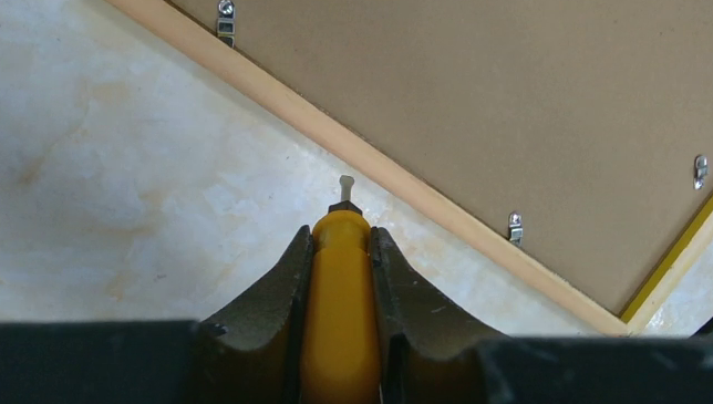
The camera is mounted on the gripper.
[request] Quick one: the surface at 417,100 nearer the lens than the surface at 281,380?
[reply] No.
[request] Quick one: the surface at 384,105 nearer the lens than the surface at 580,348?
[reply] No.
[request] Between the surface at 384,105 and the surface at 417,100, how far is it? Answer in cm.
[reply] Approximately 1.9 cm.
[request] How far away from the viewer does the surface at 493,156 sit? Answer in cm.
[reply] Approximately 27.9 cm.
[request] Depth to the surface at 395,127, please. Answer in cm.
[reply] Approximately 26.0 cm.
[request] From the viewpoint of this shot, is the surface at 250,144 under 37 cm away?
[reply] Yes.
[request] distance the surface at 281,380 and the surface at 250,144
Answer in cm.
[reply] Approximately 18.8 cm.
